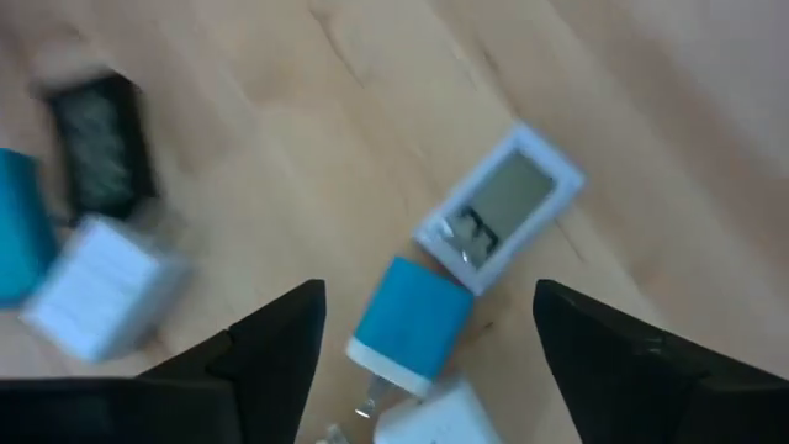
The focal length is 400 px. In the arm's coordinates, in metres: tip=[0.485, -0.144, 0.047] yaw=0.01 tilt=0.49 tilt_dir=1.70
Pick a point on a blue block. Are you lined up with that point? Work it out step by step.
Blue block: pixel (412, 323)
Spot straight below the gripper: (433, 292)
Gap right in the picture ≈ -0.007 m
Gap up in the picture ≈ -0.010 m
Picture right, in the arm's axes = (cos(yaw), sin(yaw)) = (cos(0.01), sin(0.01)) = (1.000, 0.010)
Picture up, in the arm's axes = (-sin(yaw), cos(yaw)) = (-0.010, 1.000)
Move = gap right × picture right + gap up × picture up = -0.007 × (1.000, 0.010) + (-0.010) × (-0.010, 1.000) = (-0.007, -0.010) m
New position = tip + move = (0.485, -0.144) + (-0.007, -0.010) = (0.478, -0.154) m
Length of the move = √((-0.007)² + (-0.010)²) = 0.012 m
Lined up (within 0.02 m)? 0.012 < 0.02, so yes
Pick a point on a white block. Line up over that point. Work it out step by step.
White block: pixel (106, 290)
Spot straight below the gripper: (433, 292)
Gap right in the picture ≈ -0.125 m
Gap up in the picture ≈ 0.000 m
Picture right, in the arm's axes = (cos(yaw), sin(yaw)) = (cos(0.01), sin(0.01)) = (1.000, 0.010)
Picture up, in the arm's axes = (-sin(yaw), cos(yaw)) = (-0.010, 1.000)
Move = gap right × picture right + gap up × picture up = -0.125 × (1.000, 0.010) + 0.000 × (-0.010, 1.000) = (-0.125, -0.001) m
New position = tip + move = (0.485, -0.144) + (-0.125, -0.001) = (0.360, -0.145) m
Length of the move = √((-0.125)² + (-0.001)²) = 0.125 m
Lined up before moving (within 0.02 m)? 0.125 ≥ 0.02, so no
